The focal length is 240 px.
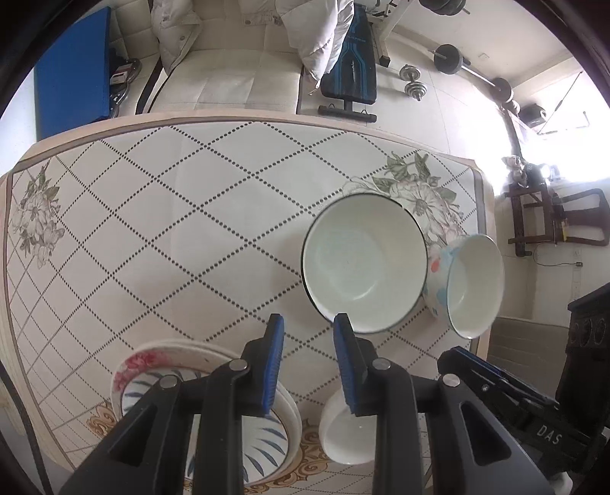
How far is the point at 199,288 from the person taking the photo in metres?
0.221

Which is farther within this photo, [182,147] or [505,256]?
[505,256]

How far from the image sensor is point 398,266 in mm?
228

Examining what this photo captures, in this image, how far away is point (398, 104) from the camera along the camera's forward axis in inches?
42.84

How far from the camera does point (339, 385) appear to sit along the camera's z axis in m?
0.253

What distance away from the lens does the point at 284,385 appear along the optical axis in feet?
0.785

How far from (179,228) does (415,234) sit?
23.9 cm

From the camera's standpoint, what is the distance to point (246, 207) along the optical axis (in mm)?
230

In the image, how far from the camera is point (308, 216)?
0.797ft

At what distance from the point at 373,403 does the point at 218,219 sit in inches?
8.41

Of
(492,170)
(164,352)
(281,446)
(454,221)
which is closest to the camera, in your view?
(164,352)

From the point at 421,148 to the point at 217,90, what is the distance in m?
0.570

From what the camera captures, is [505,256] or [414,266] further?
[505,256]

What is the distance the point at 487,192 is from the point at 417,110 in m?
1.209

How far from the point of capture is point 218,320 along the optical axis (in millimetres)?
225

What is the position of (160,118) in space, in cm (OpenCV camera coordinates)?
(-18.2, -17.5, 21.1)

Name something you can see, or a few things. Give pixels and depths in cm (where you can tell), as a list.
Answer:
- table [153,236]: 20.9 cm
- padded jacket [312,32]
- small white bowl [345,434]
- blue box [73,72]

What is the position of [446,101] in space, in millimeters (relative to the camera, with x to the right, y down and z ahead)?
(1020, -1147, 1185)
